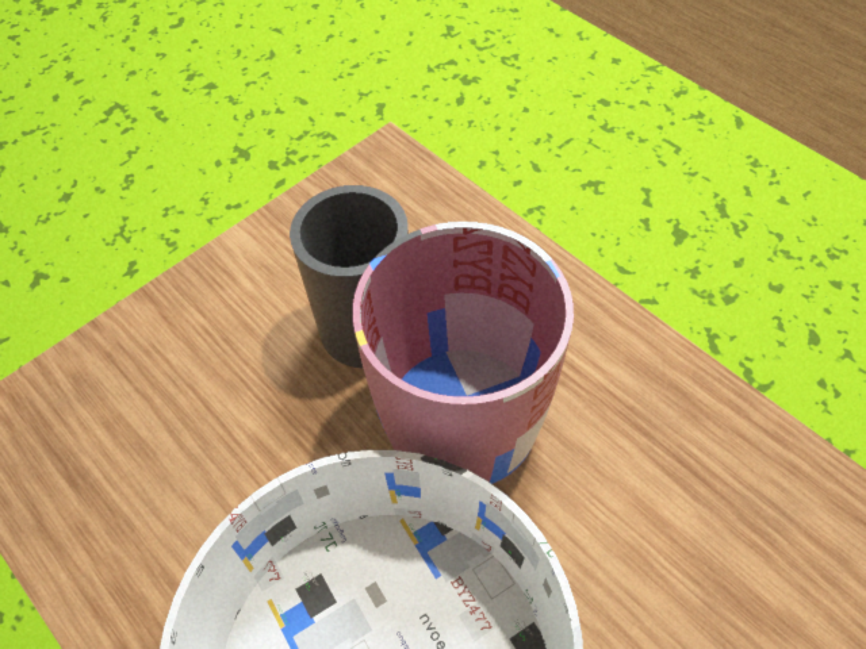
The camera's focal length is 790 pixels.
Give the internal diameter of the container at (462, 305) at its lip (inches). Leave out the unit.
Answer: 3.1
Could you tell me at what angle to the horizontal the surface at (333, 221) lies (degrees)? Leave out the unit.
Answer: 89
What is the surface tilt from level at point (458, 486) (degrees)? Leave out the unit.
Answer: 89
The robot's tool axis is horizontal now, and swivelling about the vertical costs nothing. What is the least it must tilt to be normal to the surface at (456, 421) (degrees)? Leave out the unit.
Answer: 1
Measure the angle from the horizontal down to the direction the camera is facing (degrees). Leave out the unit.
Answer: 57
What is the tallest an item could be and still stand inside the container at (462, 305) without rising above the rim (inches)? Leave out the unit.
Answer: 3.5
